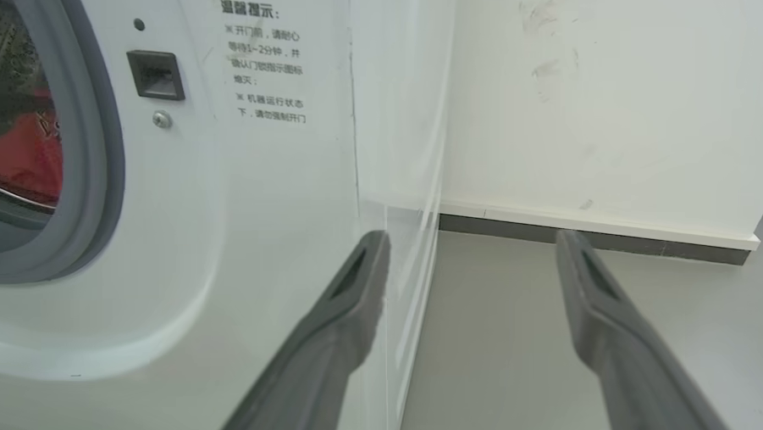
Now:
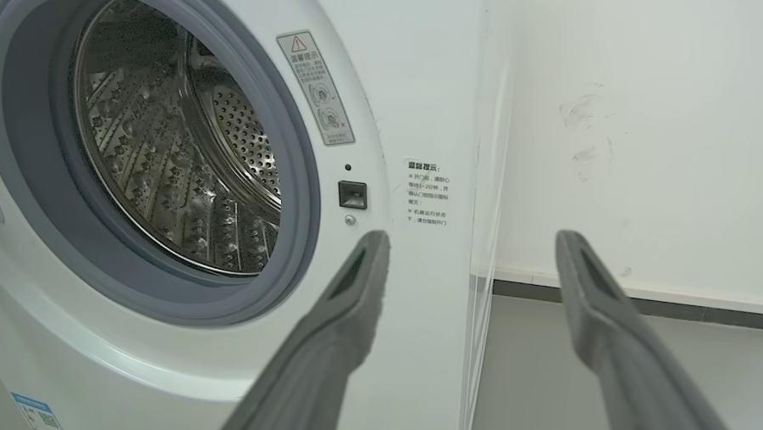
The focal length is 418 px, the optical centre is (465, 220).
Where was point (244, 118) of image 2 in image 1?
hidden
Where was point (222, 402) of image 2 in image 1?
[57, 380]
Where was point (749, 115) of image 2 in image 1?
[734, 23]
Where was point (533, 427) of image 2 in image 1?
[479, 376]
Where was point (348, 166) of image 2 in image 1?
[139, 23]
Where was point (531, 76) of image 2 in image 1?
out of view
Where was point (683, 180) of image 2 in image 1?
[654, 99]
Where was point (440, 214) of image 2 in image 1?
[294, 102]
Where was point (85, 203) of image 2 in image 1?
out of view
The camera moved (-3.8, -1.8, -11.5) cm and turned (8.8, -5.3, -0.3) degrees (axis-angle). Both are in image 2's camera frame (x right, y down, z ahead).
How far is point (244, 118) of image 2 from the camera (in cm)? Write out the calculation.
Match in image 1: hidden, so can't triangulate
Depth by eye ≈ 72.4 cm
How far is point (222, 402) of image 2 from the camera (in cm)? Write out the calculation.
Match in image 1: (57, 380)
Lens distortion: too large to triangulate
Depth by eye ≈ 43.9 cm
